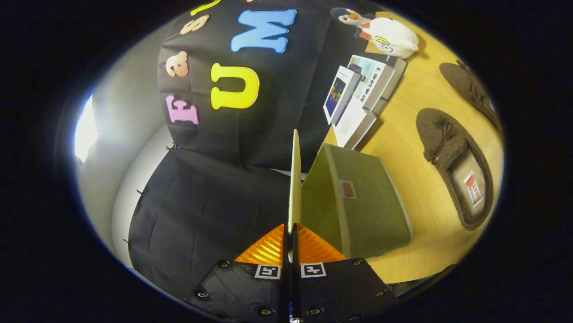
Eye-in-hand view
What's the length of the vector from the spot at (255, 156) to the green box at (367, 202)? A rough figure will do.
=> ~40 inches
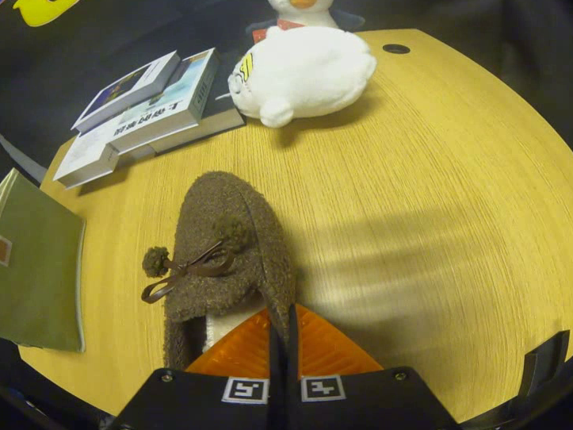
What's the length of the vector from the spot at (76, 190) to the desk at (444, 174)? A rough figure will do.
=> ~25 inches
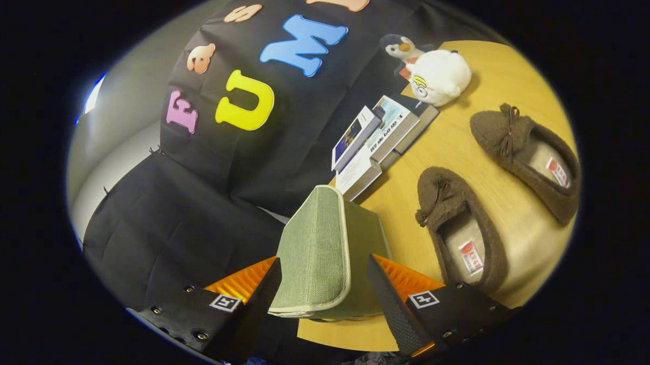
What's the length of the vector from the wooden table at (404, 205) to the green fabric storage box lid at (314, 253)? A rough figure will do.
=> ~9 inches
